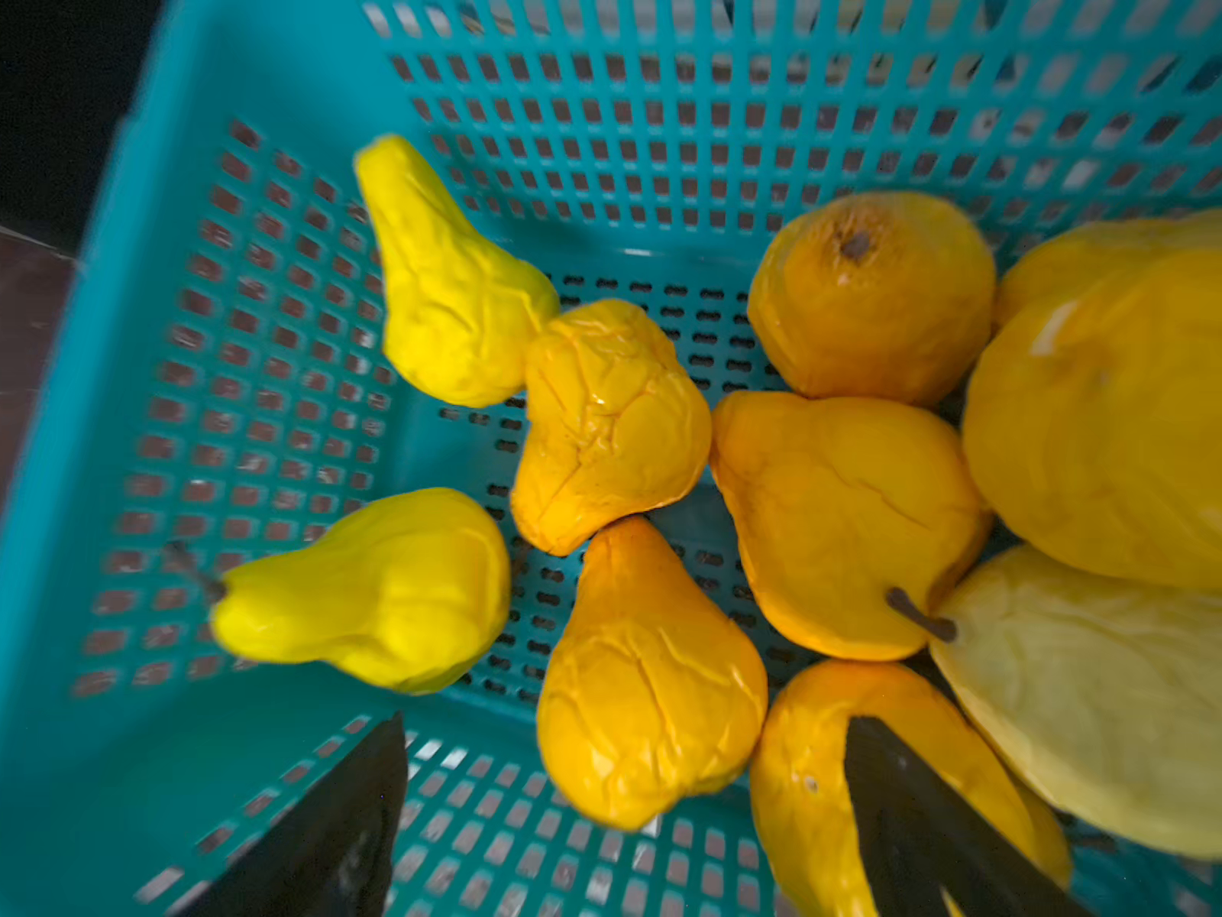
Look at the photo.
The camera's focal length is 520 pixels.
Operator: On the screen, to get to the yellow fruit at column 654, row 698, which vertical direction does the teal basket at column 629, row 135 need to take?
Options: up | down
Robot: down
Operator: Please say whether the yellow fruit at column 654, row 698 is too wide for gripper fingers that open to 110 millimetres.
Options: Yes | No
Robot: No
